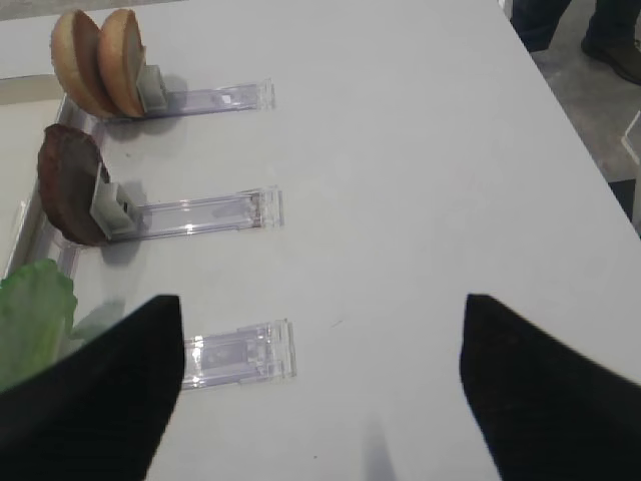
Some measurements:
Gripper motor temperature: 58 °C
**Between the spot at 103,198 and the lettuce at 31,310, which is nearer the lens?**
The closer one is the lettuce at 31,310.

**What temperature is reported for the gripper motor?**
The reported gripper motor temperature is 58 °C.

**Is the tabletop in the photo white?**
Yes, the tabletop is white.

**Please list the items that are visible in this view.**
Bun pieces, a brown patty, a green leaf-like item, clear plastic strips, a white table, a shoe and gripper fingers.

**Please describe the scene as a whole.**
A white table holds what appear to be burger ingredients along its left side, including bun pieces, a brown patty and a green leaf-like item. Clear plastic strips lie on the table beside them, and most of the remaining surface is empty. Two dark gripper fingers appear at the bottom, and part of a person's leg and shoe is visible at the upper right.

